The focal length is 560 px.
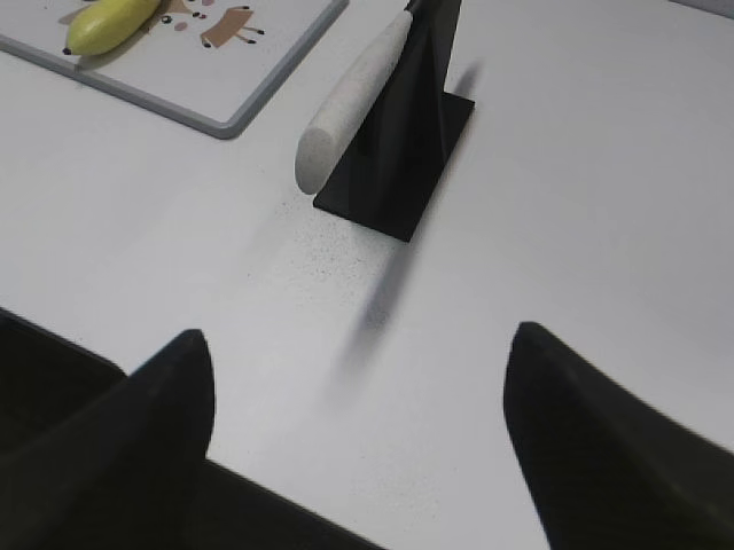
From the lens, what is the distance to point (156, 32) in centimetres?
50.4

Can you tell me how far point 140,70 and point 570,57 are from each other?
1.242 ft

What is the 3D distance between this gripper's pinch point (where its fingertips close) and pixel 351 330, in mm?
244

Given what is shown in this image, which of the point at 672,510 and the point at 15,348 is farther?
the point at 15,348

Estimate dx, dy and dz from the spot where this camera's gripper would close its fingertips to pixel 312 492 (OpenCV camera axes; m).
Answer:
(-0.030, 0.106, 0.190)

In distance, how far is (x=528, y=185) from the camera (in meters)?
0.43

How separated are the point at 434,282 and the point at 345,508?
153 mm

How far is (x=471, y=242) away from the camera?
15.93 inches

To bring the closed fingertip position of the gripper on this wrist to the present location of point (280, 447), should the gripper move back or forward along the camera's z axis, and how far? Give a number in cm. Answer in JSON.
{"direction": "forward", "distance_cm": 20.2}

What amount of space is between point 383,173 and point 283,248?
8.8cm

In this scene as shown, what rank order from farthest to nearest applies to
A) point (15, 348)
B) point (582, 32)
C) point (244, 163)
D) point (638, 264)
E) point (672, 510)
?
point (582, 32), point (244, 163), point (638, 264), point (15, 348), point (672, 510)

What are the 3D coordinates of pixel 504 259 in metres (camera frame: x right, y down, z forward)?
(0.095, 0.004, 0.398)

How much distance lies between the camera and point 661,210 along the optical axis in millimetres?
426

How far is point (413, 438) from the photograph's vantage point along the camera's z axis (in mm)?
329

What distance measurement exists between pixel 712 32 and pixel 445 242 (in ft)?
1.21

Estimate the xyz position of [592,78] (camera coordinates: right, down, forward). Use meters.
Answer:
(0.197, -0.156, 0.502)

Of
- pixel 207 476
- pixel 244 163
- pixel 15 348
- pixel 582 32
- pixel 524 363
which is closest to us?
pixel 524 363

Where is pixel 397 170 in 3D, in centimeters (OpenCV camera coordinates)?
(2.0, -6.0, 40.4)

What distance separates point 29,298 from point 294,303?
0.557 ft

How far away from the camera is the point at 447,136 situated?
17.82 inches

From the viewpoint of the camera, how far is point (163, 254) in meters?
0.39

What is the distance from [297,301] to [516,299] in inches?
5.81

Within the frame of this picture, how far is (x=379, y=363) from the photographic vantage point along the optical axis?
1.156 ft

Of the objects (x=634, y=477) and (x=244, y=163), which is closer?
(x=634, y=477)

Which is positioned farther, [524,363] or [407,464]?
[407,464]

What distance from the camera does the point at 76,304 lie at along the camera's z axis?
365 mm

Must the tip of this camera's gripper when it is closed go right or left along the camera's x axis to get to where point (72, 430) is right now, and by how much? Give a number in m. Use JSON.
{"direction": "left", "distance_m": 0.041}
